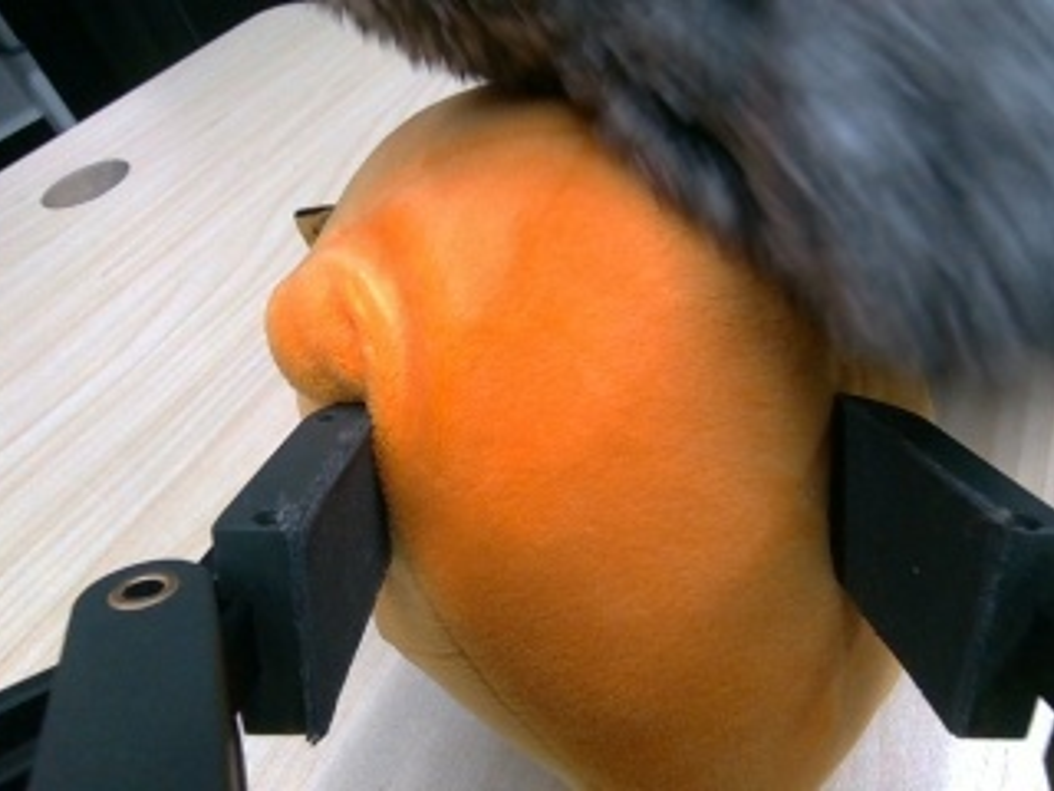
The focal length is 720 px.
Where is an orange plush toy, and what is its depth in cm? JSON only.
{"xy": [594, 377], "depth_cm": 7.9}
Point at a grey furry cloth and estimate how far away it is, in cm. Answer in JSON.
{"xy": [930, 153], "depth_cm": 6.7}
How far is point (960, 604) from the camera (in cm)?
6.9
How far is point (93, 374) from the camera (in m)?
0.273
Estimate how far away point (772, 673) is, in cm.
8.6
